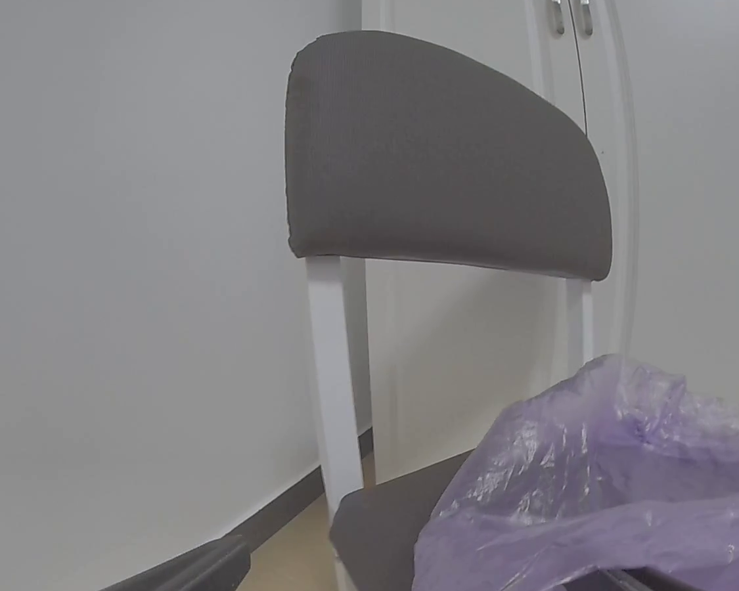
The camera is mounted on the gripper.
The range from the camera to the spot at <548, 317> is 49.7 cm.
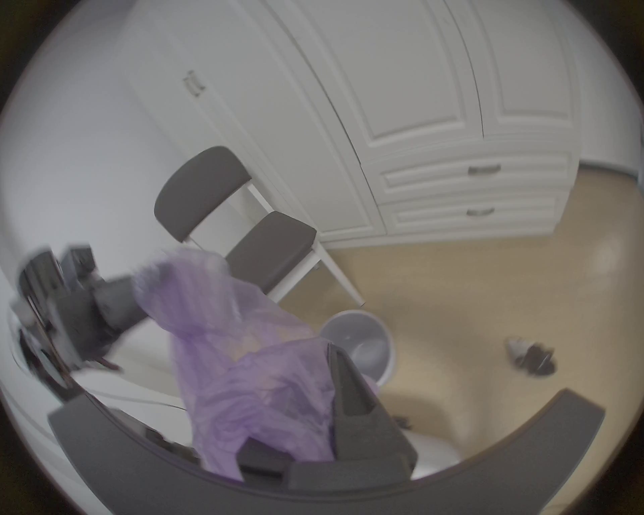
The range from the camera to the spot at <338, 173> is 60.0 cm.
